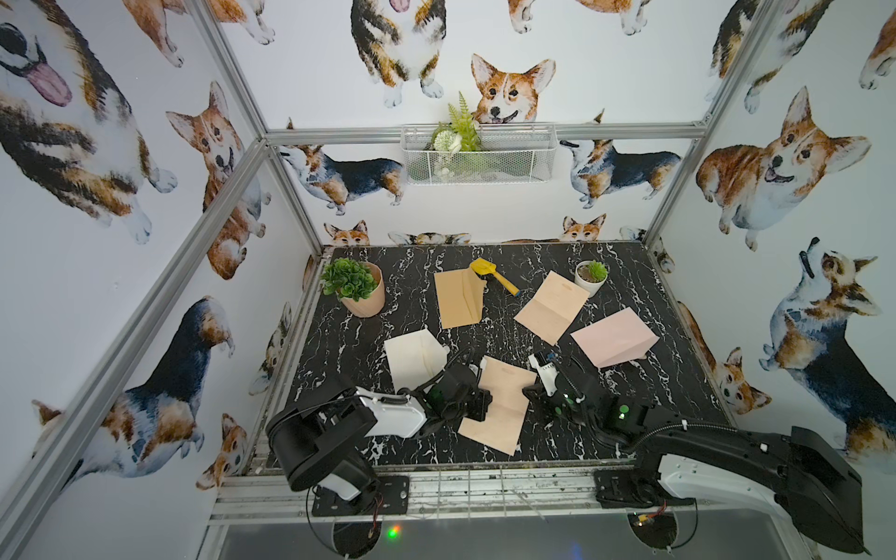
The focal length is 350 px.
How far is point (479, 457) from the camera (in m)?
0.80
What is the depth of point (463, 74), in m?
0.85
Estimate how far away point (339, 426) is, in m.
0.46
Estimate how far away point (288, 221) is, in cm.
111.0
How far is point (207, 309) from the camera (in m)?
0.73
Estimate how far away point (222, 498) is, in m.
0.76
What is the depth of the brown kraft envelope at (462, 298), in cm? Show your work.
True size ~ 14.9 cm
Edge pixels: (438, 301), (485, 294)
Apparent size = sqrt((485 - 438)**2 + (301 - 294)**2) = 48 px
Depth = focal length * true size / apparent size = 350 * 14.9 / 48 = 108.6 cm
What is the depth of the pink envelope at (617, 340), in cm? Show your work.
True size ~ 14.6 cm
Edge pixels: (606, 317), (628, 363)
Apparent size = sqrt((628 - 606)**2 + (363 - 317)**2) = 51 px
Depth = focal length * true size / apparent size = 350 * 14.6 / 51 = 100.2 cm
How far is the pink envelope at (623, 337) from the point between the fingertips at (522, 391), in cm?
38.6
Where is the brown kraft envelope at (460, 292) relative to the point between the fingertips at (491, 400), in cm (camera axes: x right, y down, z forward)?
-8.4, -26.1, 22.2
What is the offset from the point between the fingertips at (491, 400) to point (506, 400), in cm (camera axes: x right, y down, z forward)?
3.7, 0.3, 0.6
